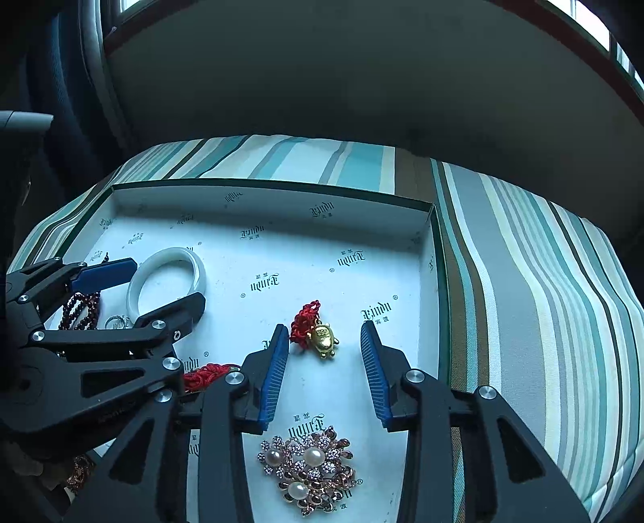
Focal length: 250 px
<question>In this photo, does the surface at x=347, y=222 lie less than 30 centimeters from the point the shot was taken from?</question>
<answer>yes</answer>
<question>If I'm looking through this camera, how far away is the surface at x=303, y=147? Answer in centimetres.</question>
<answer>27.5 centimeters</answer>
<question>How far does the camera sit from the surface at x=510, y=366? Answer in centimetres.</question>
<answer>11.7 centimeters</answer>
